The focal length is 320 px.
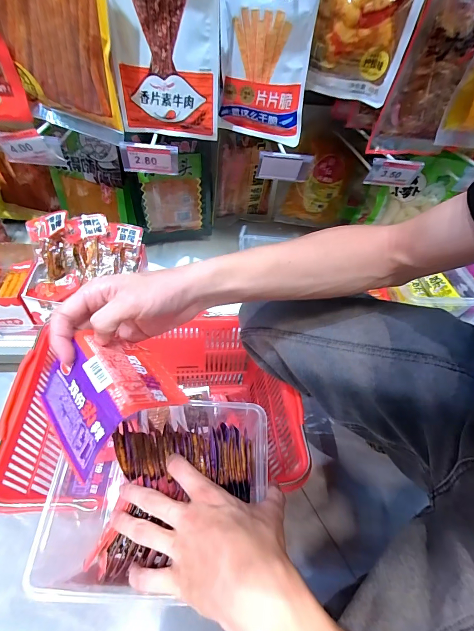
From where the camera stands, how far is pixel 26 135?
0.44 m

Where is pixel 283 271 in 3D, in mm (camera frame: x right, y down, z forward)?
(46, -44, 322)

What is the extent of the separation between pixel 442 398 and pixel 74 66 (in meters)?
0.61

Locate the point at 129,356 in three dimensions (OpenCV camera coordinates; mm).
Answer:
(-97, 37, 294)

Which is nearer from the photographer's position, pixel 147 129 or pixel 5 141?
pixel 5 141

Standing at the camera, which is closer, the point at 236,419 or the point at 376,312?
the point at 376,312

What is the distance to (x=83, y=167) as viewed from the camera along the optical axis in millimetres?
660

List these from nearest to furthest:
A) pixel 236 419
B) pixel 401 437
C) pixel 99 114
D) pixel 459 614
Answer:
pixel 459 614 → pixel 401 437 → pixel 99 114 → pixel 236 419

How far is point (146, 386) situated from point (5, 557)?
0.49 metres

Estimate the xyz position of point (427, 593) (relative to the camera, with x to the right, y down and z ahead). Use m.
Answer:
(0.159, 0.233, 0.272)

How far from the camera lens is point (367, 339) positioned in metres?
0.41

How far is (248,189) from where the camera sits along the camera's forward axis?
33.58 inches

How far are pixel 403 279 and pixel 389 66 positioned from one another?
0.29 m

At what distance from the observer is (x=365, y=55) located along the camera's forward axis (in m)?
0.43

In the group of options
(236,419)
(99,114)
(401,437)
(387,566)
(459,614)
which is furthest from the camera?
(236,419)

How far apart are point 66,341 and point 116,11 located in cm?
41.9

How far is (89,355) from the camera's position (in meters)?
0.27

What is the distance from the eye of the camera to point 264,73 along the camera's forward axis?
45.7cm

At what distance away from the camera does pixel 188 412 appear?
648 millimetres

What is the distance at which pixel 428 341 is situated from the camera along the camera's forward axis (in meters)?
0.40

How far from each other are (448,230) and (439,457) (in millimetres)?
258

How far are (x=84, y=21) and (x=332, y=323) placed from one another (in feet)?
1.53

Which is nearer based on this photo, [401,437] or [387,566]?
[387,566]
